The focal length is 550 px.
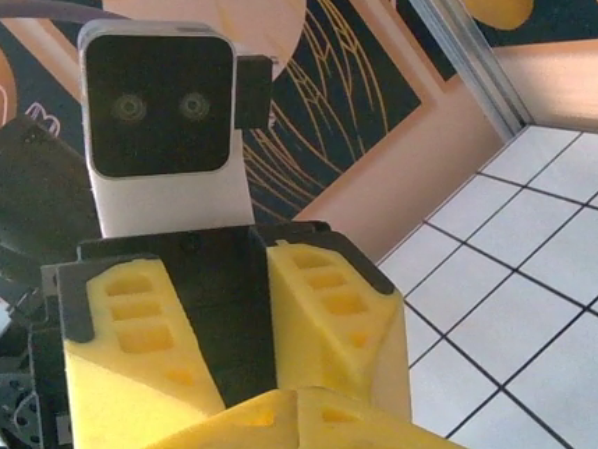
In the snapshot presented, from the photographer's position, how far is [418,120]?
787 mm

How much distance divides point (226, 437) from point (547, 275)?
52.9 cm

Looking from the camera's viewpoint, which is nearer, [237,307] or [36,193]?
[237,307]

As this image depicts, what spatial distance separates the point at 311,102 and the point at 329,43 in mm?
80

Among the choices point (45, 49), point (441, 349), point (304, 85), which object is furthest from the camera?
point (304, 85)

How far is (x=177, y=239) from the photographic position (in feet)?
0.547

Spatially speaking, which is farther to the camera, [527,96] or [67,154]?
[527,96]

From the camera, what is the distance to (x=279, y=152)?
0.750 m

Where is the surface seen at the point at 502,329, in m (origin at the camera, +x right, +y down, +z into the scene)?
(0.192, 0.099, 0.525)

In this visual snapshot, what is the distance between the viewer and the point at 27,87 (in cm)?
65.3

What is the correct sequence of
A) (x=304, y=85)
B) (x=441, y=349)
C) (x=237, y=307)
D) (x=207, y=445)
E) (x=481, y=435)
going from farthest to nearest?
(x=304, y=85), (x=441, y=349), (x=481, y=435), (x=237, y=307), (x=207, y=445)

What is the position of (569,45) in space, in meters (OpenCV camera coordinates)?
(0.301, -0.200, 0.613)

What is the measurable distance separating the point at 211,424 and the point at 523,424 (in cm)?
42.7

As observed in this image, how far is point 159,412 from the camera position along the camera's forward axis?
9.8 centimetres

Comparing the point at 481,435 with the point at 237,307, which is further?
the point at 481,435

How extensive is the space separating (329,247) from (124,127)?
6.9cm

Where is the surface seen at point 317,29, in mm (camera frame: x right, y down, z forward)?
(24, -257, 722)

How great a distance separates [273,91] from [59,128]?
10.89 inches

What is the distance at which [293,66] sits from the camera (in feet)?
2.385

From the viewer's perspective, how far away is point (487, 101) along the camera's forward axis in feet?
2.601

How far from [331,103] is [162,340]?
2.193 feet

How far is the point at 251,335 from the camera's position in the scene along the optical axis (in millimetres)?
175

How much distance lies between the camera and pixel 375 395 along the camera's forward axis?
10.6 centimetres
